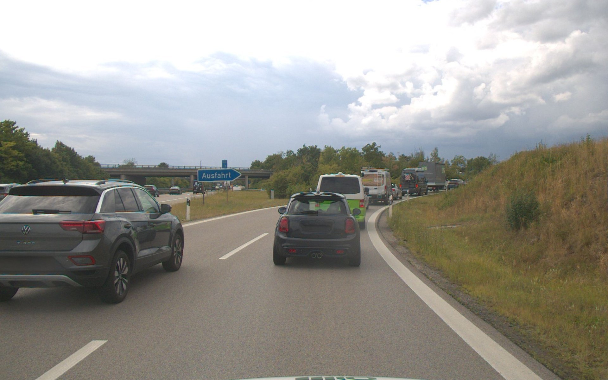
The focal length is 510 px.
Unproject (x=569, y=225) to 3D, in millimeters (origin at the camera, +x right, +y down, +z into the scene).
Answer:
(6781, 960, 13290)

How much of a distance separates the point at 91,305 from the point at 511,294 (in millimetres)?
5578

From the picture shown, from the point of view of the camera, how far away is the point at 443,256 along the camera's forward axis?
453 inches

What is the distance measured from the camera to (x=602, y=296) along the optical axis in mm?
7100

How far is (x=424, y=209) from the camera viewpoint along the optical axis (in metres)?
35.3

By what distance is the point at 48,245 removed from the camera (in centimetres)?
533

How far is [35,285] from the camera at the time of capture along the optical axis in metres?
5.32

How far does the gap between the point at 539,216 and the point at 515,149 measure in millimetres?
14228

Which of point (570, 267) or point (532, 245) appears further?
point (532, 245)

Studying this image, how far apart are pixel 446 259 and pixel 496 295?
3.46 metres

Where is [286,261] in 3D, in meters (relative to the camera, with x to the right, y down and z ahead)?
(-0.44, 1.40, 10.07)

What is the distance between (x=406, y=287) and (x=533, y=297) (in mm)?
1884

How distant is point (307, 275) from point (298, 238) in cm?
103

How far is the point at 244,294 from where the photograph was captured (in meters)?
7.38

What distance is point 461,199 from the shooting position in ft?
97.0

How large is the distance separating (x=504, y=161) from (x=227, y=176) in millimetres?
21089

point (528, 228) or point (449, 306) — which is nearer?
point (449, 306)

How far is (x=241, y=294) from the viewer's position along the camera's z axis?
24.1 feet

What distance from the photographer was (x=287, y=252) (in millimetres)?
9668

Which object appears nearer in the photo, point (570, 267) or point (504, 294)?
point (504, 294)

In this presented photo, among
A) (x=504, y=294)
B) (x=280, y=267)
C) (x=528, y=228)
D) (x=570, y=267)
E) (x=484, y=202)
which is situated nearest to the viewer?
(x=504, y=294)

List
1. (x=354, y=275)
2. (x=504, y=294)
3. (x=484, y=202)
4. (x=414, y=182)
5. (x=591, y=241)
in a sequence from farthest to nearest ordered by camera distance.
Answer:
1. (x=414, y=182)
2. (x=484, y=202)
3. (x=591, y=241)
4. (x=354, y=275)
5. (x=504, y=294)

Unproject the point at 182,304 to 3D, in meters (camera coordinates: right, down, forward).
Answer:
(-1.67, 1.47, 6.75)
